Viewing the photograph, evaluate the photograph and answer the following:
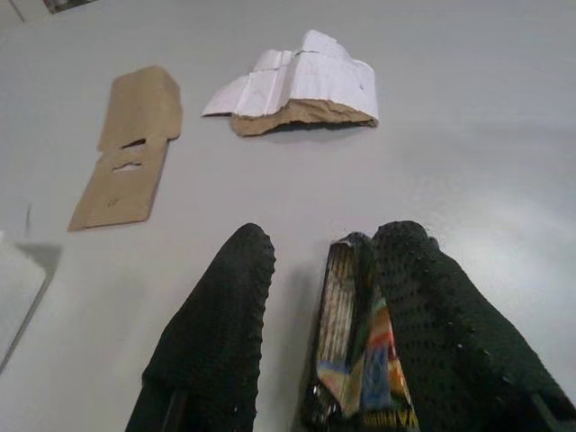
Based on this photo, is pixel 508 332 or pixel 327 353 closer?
pixel 508 332

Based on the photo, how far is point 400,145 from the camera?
0.215 metres

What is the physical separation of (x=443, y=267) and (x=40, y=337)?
18.4 cm

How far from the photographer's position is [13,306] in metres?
0.183

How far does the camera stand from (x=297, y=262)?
0.171 meters

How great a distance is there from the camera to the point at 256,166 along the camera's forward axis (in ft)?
0.732

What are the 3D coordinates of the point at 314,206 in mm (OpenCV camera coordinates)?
(13, -4, 194)

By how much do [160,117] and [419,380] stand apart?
258 mm

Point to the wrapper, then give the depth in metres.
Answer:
(359,361), 0.129 metres

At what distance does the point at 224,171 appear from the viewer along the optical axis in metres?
0.225

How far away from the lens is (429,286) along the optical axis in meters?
0.070

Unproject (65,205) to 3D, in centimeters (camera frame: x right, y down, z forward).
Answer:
(-14.1, -0.5, 22.8)

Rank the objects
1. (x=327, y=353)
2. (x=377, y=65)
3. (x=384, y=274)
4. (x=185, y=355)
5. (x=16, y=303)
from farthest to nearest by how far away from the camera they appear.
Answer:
(x=377, y=65)
(x=16, y=303)
(x=327, y=353)
(x=384, y=274)
(x=185, y=355)

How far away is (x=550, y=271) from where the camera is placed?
15.0 centimetres

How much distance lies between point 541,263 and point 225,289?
146 mm

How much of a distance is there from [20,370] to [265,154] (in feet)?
0.540

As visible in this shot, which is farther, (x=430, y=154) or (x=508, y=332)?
(x=430, y=154)

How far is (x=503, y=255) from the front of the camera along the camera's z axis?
15.9 centimetres
